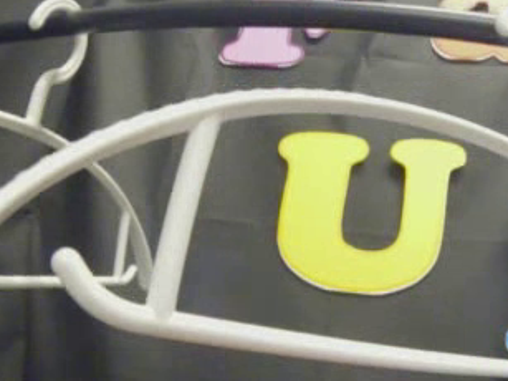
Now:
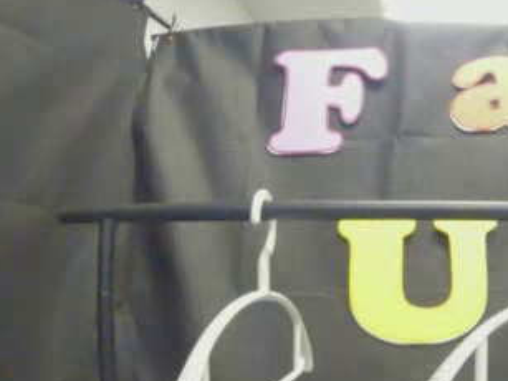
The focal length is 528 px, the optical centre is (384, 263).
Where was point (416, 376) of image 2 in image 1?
[339, 331]
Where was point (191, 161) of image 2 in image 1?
[134, 66]
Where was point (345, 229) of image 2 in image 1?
[286, 148]
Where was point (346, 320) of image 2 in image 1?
[269, 255]
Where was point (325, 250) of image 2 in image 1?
[259, 170]
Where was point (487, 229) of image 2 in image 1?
[453, 164]
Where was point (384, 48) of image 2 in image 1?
out of view
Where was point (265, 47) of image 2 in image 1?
out of view
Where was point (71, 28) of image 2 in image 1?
out of view
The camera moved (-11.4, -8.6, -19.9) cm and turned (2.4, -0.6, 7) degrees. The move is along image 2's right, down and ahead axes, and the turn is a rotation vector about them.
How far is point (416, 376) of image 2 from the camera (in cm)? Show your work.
In image 1: (339, 331)
Lens distortion: too large to triangulate
Estimated depth ~ 105.5 cm
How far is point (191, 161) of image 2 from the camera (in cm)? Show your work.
In image 1: (134, 66)
Lens distortion: too large to triangulate
Estimated depth ~ 119.5 cm
